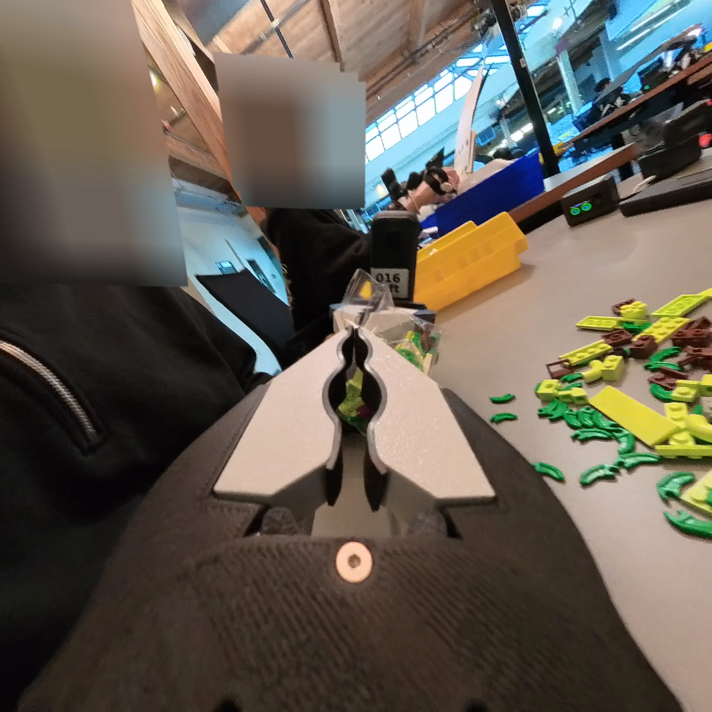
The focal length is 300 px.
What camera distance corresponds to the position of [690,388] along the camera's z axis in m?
0.164

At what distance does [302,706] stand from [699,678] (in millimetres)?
134

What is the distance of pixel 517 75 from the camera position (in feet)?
4.286

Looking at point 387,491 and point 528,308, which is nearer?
point 387,491

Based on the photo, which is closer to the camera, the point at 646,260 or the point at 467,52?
the point at 646,260

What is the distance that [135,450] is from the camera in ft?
0.756

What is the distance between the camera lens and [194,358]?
1.099 ft

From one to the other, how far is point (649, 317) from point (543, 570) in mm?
286

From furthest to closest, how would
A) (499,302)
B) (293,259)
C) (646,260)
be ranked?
1. (293,259)
2. (499,302)
3. (646,260)

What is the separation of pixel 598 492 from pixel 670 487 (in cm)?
2.7

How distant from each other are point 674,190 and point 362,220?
4846 mm

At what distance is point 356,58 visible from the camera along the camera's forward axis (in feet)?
14.852

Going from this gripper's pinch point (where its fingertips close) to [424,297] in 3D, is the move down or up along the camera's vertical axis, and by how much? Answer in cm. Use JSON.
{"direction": "up", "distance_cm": 9.6}

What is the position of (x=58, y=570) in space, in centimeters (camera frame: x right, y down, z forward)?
(-16.1, 11.6, 16.1)

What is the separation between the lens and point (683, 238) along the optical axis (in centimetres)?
32.2

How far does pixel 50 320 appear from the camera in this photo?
0.225 metres

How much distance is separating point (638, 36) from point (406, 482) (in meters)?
7.594

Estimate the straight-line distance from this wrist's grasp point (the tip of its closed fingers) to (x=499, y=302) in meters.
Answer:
0.369

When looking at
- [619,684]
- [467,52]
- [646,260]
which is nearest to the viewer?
[619,684]

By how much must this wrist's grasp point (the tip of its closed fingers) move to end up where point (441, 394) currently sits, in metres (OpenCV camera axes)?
(0.026, 0.026, -0.061)

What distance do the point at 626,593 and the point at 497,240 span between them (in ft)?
1.674

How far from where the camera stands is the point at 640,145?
2.374 m

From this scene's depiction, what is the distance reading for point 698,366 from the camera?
0.179 metres

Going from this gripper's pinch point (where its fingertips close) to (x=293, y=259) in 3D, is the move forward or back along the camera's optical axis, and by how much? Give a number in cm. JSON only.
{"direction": "forward", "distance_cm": 72.4}

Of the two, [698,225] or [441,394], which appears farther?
[698,225]

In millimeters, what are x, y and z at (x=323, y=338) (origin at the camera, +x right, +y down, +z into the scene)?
(-113, -60, 1045)

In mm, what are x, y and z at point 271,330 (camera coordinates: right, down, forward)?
(-329, -99, 1164)
